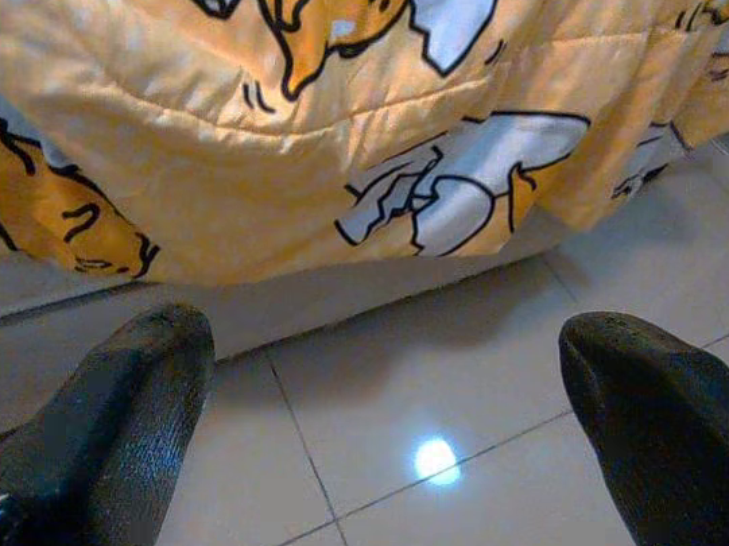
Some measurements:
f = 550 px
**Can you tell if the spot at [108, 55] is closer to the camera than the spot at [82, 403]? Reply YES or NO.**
NO.

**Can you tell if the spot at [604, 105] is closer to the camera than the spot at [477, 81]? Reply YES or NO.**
NO.

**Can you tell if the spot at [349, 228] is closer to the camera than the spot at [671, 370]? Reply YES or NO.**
NO.

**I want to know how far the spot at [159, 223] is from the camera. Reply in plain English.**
Approximately 39.4 centimetres.

